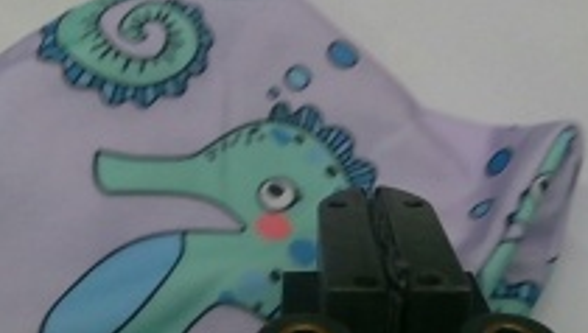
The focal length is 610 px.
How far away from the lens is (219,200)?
0.133 m

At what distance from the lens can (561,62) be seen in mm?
192

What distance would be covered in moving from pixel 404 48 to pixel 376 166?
2.46 inches

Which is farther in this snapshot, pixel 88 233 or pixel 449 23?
pixel 449 23

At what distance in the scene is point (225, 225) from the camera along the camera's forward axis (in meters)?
0.130

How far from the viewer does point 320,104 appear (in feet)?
0.487

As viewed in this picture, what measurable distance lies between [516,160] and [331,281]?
0.253 feet

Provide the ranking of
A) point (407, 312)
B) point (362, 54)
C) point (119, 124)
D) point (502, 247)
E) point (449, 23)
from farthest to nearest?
point (449, 23) > point (362, 54) > point (119, 124) > point (502, 247) > point (407, 312)

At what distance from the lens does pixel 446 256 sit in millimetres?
85

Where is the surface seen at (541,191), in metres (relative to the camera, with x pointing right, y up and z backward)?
(0.055, -0.006, -0.132)

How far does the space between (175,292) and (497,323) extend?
0.068m

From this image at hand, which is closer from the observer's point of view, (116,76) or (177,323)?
(177,323)

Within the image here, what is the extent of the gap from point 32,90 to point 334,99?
2.73 inches

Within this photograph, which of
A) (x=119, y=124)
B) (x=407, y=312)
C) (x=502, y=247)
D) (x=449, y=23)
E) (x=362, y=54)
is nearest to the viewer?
(x=407, y=312)

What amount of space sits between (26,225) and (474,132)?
10.5 centimetres

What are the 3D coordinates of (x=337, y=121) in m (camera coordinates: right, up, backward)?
(0.011, 0.011, -0.148)

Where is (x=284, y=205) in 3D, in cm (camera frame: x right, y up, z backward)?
(-0.2, -0.9, -13.6)

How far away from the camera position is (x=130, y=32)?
5.80 inches

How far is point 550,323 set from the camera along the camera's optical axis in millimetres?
138

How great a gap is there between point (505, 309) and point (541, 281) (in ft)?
0.082

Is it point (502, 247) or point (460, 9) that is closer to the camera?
point (502, 247)

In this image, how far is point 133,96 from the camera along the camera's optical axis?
14.1cm

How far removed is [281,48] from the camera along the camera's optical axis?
0.150 metres
